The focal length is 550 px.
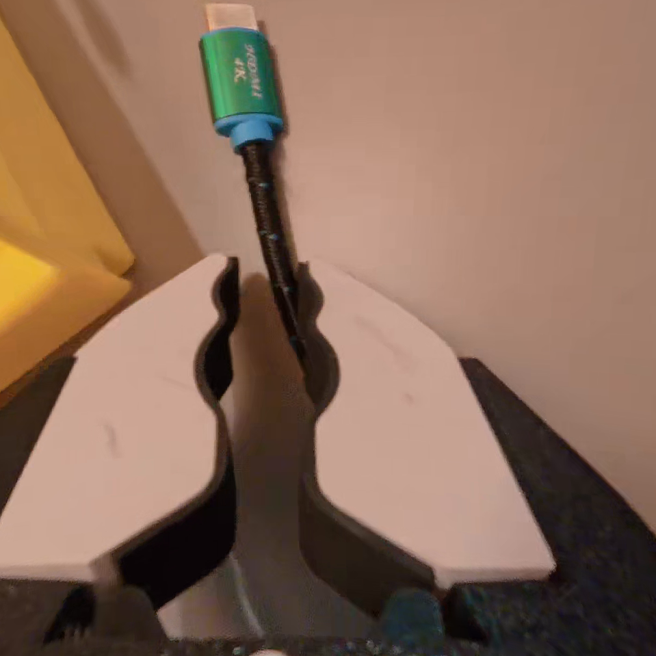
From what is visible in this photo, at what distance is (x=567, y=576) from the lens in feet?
0.22

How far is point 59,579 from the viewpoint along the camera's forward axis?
0.06m

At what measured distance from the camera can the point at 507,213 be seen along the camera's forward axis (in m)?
0.14

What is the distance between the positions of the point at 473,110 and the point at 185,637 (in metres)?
0.16

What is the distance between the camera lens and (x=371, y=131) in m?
0.14

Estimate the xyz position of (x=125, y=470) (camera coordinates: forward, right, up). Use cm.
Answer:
(7.2, -2.8, -1.9)

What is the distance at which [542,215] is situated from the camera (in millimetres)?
135

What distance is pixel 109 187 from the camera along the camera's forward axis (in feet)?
0.53

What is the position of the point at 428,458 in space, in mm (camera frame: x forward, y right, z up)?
(78, 13, -18)

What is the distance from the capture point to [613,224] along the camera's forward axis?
132mm

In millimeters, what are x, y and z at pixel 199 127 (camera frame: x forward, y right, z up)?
(157, -39, 60)

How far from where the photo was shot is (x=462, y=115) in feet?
0.46

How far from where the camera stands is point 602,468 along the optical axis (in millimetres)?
129
